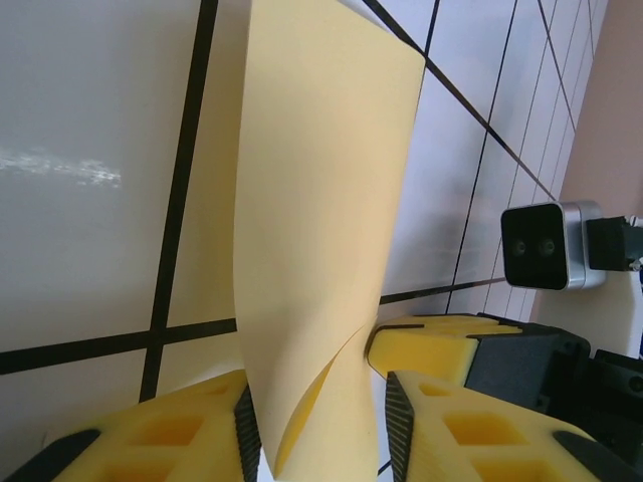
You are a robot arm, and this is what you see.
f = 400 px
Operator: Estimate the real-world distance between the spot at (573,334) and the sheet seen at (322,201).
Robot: The sheet seen at (322,201) lies at a distance from the spot at (573,334) of about 4.9 inches.
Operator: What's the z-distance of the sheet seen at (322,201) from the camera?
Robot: From the look of it, the sheet seen at (322,201) is 4.6 inches from the camera.
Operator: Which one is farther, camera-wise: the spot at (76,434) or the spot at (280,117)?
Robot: For the spot at (76,434) versus the spot at (280,117), the deeper object is the spot at (280,117).
